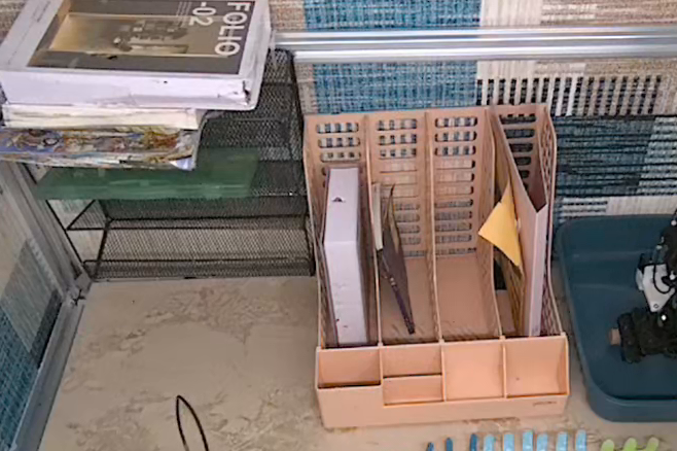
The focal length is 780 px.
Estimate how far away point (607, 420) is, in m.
1.030
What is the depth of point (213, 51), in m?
0.849
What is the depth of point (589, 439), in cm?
102.8
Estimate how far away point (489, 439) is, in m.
1.014
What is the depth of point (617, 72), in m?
1.030
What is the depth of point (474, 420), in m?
1.057
